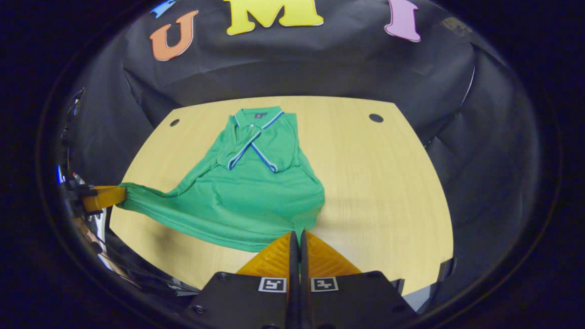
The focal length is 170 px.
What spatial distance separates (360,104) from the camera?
0.569 m

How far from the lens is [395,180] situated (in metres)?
0.339

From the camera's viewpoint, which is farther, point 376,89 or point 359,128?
point 376,89

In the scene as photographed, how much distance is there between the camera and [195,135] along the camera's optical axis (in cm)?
49.4

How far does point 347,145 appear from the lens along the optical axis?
1.386 feet

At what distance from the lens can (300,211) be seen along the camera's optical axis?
0.310m

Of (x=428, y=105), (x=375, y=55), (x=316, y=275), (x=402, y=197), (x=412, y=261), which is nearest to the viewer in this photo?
(x=316, y=275)

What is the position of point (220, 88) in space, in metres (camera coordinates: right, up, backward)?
(-0.323, 0.381, -0.592)

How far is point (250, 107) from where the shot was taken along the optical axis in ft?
1.939

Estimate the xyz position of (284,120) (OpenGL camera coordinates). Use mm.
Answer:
(-26, 160, -505)

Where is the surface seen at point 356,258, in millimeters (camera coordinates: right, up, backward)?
(119, -201, -239)

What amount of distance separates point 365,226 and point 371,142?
271 millimetres

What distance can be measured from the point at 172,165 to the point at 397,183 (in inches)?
25.30

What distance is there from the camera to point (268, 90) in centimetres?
60.6

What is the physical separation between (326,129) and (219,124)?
37.2cm

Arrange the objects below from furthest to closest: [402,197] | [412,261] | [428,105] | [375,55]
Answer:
1. [428,105]
2. [375,55]
3. [402,197]
4. [412,261]

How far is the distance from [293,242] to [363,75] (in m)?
0.649

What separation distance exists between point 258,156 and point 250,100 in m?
0.373

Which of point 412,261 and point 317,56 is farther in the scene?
point 317,56

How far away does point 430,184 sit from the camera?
31.4 centimetres

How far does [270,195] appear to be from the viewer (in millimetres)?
340

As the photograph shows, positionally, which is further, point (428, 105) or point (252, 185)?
point (428, 105)

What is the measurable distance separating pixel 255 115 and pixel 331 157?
32.2 cm
